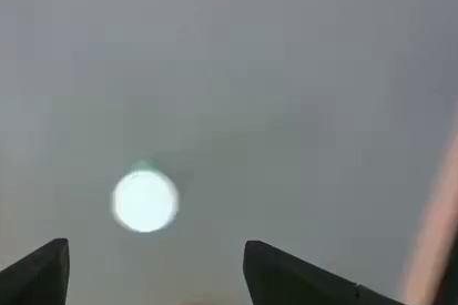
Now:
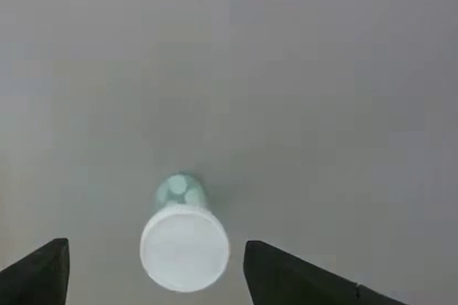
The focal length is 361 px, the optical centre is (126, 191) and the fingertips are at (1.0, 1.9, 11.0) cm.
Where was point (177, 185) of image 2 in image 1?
[143, 168]
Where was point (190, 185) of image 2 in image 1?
[155, 168]
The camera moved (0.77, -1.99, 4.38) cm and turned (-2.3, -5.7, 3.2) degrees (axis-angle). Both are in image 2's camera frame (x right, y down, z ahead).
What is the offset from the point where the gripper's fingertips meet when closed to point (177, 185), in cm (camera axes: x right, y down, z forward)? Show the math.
Match in image 1: (143, 168)
Lens distortion: small
Without the rotation = (143, 168) rotated by (2.3, 5.7, -3.2) degrees = (178, 151)
Parallax in y = 151 - 185 = -34 px
Pixels from centre = 151 - 191 = -40 px
Depth = (focal length * move down - pixels from centre * move ahead) / parallax = (361 * (-1.99) - (-40) * 4.38) / (-34) = (-718.39 - (-175.2)) / (-34) = -543.19 / (-34) = 16.0 cm
Right of the camera = (x - centre x) * depth / focal length = (177 - 126) * 16.0 / 361 = 2.3 cm
Down from the camera = (y - centre y) * depth / focal length = (185 - 191) * 16.0 / 361 = -0.3 cm
From the fingertips = (right, down, depth) - fingertips = (2.3, -0.3, 16.0) - (1.0, 1.9, 11.0) = (1.3, -2.2, 5.0) cm
Is that point where the fingertips would close? no
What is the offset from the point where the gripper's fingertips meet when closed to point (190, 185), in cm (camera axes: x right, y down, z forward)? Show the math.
Match in image 1: (155, 168)
Lens distortion: small
Without the rotation = (155, 168) rotated by (2.3, 5.7, -3.2) degrees = (190, 150)
Parallax in y = 150 - 185 = -35 px
Pixels from centre = 150 - 191 = -41 px
Depth = (focal length * move down - pixels from centre * move ahead) / parallax = (361 * (-1.99) - (-41) * 4.38) / (-35) = (-718.39 - (-179.58)) / (-35) = -538.81 / (-35) = 15.4 cm
Right of the camera = (x - centre x) * depth / focal length = (190 - 126) * 15.4 / 361 = 2.7 cm
Down from the camera = (y - centre y) * depth / focal length = (185 - 191) * 15.4 / 361 = -0.3 cm
From the fingertips = (right, down, depth) - fingertips = (2.7, -0.3, 15.4) - (1.0, 1.9, 11.0) = (1.7, -2.2, 4.4) cm
Is that point where the fingertips would close? no
